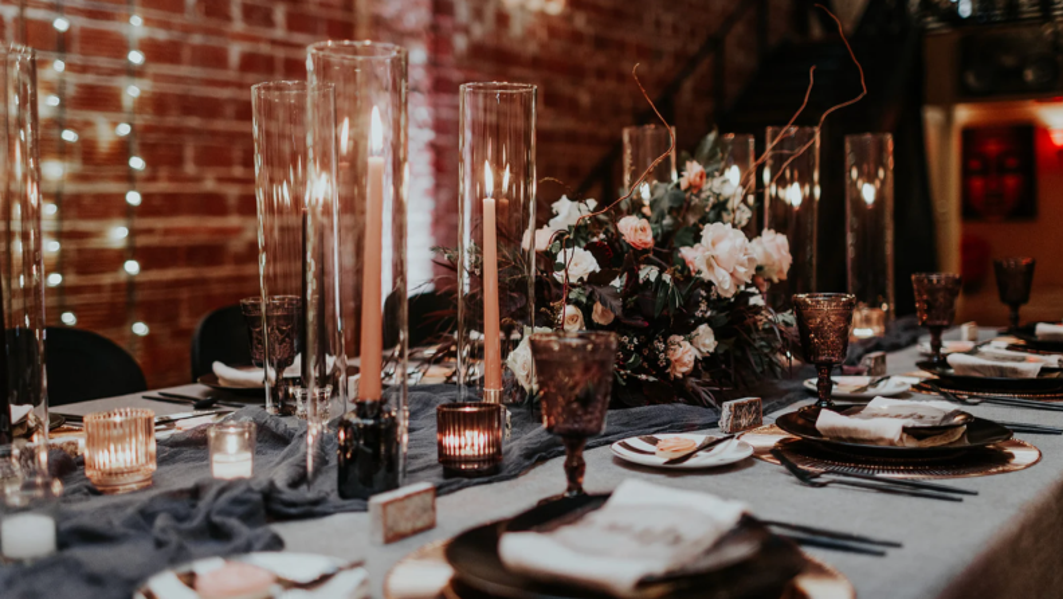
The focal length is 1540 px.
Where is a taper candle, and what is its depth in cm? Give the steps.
Position in the image: (372, 265)
Edge pixels: (369, 399), (375, 106)
Span in pixels = √((375 - 369)² + (399 - 106)²) = 293 px
Real span ≈ 30.3 cm
Depth = focal length × real span / span in pixels = 1540 × 30.3 / 293 = 159.3 cm
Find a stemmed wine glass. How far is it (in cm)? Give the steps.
Position in the image: (575, 391)
Edge pixels: (573, 333), (573, 496)
Span in pixels = 496 - 333 = 163 px
Real span ≈ 16.0 cm
Depth = focal length × real span / span in pixels = 1540 × 16.0 / 163 = 151.2 cm
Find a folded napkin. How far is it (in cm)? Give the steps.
Position in the image: (890, 423)
Edge pixels: (816, 425), (965, 427)
Span in pixels = √((965 - 816)² + (427 - 425)²) = 149 px
Real span ≈ 17.4 cm
Depth = focal length × real span / span in pixels = 1540 × 17.4 / 149 = 179.8 cm
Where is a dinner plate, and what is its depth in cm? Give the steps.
Position in the image: (964, 442)
Edge pixels: (776, 423), (1007, 439)
Span in pixels = √((1007 - 776)² + (439 - 423)²) = 232 px
Real span ≈ 27.3 cm
Depth = focal length × real span / span in pixels = 1540 × 27.3 / 232 = 181.2 cm
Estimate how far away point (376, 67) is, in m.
1.624
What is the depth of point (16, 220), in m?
1.638
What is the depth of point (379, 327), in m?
1.600
